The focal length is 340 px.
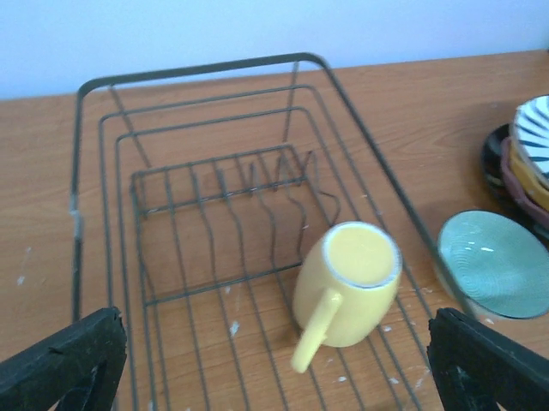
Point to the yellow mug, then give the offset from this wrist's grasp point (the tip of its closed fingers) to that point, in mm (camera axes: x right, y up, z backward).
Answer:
[347, 287], offset (50, -20, -132)

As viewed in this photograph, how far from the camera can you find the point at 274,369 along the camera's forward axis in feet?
0.995

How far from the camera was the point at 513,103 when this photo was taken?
54.5cm

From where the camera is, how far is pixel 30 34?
426 mm

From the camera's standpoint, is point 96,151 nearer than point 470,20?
Yes

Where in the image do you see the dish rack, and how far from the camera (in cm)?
(198, 70), 34.0 cm

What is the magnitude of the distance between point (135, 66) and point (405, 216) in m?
0.433

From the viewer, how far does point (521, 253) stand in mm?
337

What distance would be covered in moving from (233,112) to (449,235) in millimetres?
324

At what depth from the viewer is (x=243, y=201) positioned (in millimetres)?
402

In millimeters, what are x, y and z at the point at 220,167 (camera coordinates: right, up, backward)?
(-65, 50, -430)

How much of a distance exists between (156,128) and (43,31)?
0.185m

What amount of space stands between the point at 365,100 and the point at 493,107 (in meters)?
0.212

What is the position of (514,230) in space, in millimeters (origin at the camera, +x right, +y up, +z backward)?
(247, -25, -339)

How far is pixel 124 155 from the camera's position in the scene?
43.0cm

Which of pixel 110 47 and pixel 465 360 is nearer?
pixel 465 360

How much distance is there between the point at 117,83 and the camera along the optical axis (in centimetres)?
32.8

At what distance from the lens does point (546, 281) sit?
1.029 ft

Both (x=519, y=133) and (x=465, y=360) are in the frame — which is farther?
(x=519, y=133)
